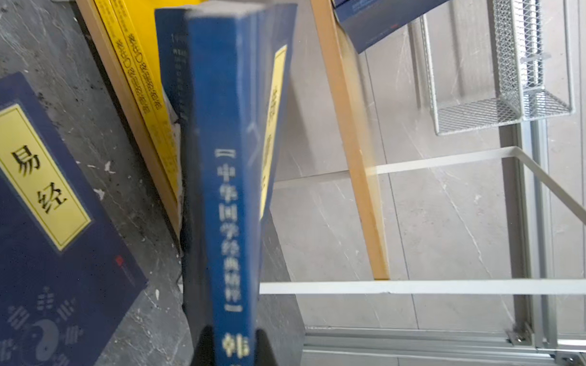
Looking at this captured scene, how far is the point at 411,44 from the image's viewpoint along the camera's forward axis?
1.691ft

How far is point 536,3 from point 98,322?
22.91 inches

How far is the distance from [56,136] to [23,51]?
6.4cm

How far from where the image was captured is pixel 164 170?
0.276 m

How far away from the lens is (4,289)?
0.546 feet

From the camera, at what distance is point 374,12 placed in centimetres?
22.4

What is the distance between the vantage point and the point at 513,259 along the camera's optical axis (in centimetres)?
63.2

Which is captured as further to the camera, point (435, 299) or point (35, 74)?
point (435, 299)

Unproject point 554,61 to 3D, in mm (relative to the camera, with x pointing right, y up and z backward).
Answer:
(347, 158, -500)

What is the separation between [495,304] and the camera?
67.8 cm

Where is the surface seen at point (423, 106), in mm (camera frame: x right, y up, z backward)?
(200, 116, -548)

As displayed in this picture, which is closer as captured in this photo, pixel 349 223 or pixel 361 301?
pixel 349 223

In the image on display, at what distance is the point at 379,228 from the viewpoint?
271 millimetres

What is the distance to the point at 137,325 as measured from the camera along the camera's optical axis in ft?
0.907

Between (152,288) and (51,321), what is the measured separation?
0.364 ft

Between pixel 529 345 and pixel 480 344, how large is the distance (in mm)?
71

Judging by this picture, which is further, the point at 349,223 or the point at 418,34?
the point at 349,223
